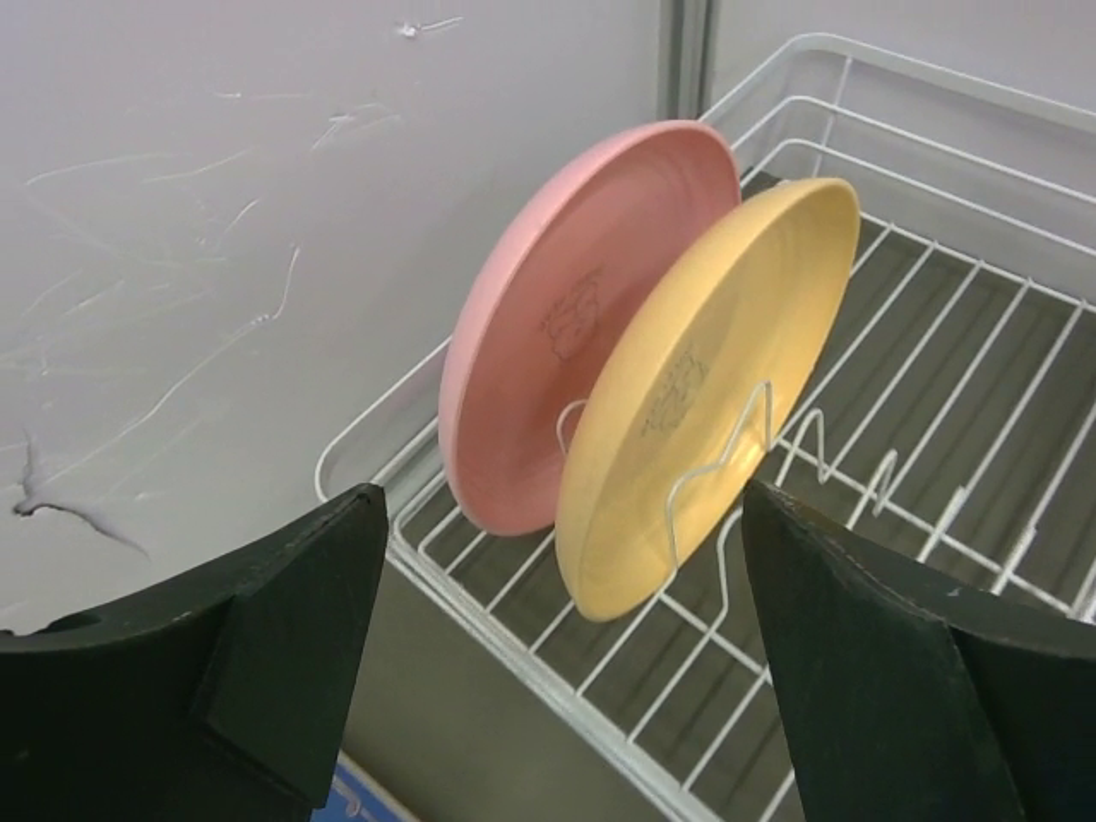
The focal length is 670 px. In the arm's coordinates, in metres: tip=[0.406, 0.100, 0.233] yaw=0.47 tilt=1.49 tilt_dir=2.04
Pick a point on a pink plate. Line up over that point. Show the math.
Pink plate: pixel (560, 286)
Spot straight below the gripper: (588, 704)
Error right in the image ≈ -0.005 m
Error up in the image ≈ 0.132 m
Image right, in the arm's axes = (cos(yaw), sin(yaw)) = (cos(0.47), sin(0.47)) = (0.892, 0.453)
Image up, in the arm's axes = (-sin(yaw), cos(yaw)) = (-0.453, 0.892)
Move = error right × image right + error up × image up = -0.005 × (0.892, 0.453) + 0.132 × (-0.453, 0.892) = (-0.064, 0.115) m
Target = tip + move = (0.406, 0.100) + (-0.064, 0.115) = (0.342, 0.215) m
Length of the move = √((-0.064)² + 0.115²) = 0.132 m
Already lined up (within 0.02 m)? 0.132 ≥ 0.02, so no
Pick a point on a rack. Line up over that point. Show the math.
Rack: pixel (937, 432)
Spot straight below the gripper: (588, 704)
Error right in the image ≈ 0.201 m
Error up in the image ≈ 0.138 m
Image right, in the arm's axes = (cos(yaw), sin(yaw)) = (cos(0.47), sin(0.47)) = (0.892, 0.453)
Image up, in the arm's axes = (-sin(yaw), cos(yaw)) = (-0.453, 0.892)
Move = error right × image right + error up × image up = 0.201 × (0.892, 0.453) + 0.138 × (-0.453, 0.892) = (0.117, 0.214) m
Target = tip + move = (0.406, 0.100) + (0.117, 0.214) = (0.523, 0.314) m
Length of the move = √(0.117² + 0.214²) = 0.244 m
Already lined up (within 0.02 m)? 0.244 ≥ 0.02, so no
